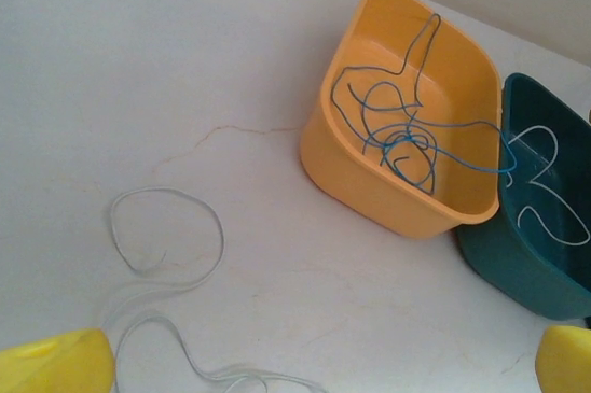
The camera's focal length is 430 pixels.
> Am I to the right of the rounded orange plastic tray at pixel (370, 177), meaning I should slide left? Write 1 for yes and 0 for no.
0
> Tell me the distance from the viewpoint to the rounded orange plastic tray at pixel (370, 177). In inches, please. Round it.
11 inches
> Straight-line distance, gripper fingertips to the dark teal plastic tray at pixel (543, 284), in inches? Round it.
12 inches
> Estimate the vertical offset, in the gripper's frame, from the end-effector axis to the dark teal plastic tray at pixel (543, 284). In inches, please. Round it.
down: 5 inches
